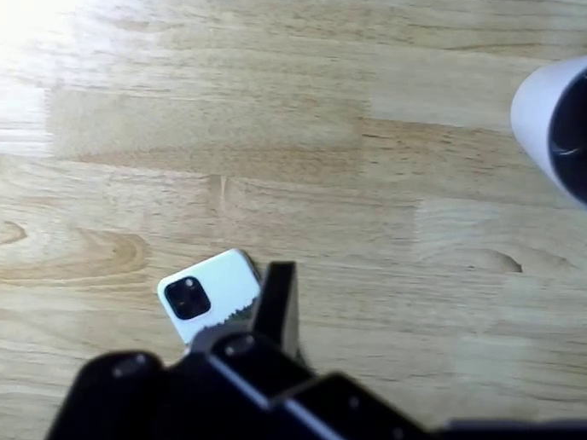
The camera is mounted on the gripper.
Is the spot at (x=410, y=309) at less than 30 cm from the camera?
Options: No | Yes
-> No
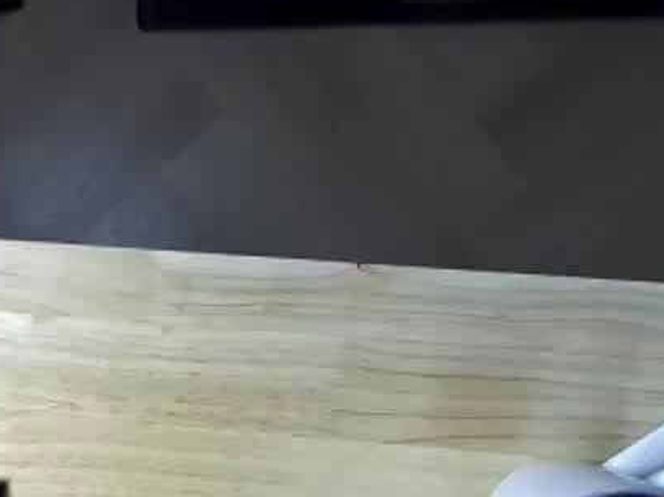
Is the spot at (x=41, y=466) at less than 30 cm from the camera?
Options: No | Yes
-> No
